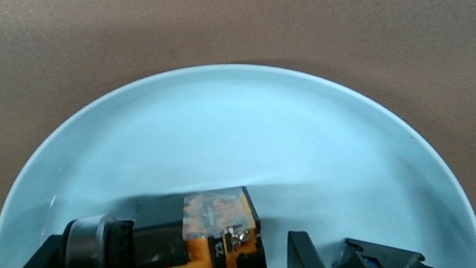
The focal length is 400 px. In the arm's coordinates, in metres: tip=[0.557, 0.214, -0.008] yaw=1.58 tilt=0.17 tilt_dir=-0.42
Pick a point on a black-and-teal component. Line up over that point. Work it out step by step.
Black-and-teal component: pixel (226, 252)
Spot straight below the gripper: (181, 244)
Offset right in the picture ~ 0.019 m
Offset up in the picture ~ 0.020 m
Picture right, in the arm's axes = (cos(yaw), sin(yaw)) = (cos(1.58), sin(1.58)) = (-0.009, 1.000)
Picture up, in the arm's axes = (-sin(yaw), cos(yaw)) = (-1.000, -0.009)
Move = offset right * picture right + offset up * picture up = 0.019 * (-0.009, 1.000) + 0.020 * (-1.000, -0.009) = (-0.020, 0.019) m
Target = tip + move = (0.557, 0.214) + (-0.020, 0.019) = (0.537, 0.233) m
Length of the move = sqrt((-0.020)**2 + 0.019**2) = 0.028 m
Lined up before moving (within 0.02 m)? 0.028 >= 0.02, so no
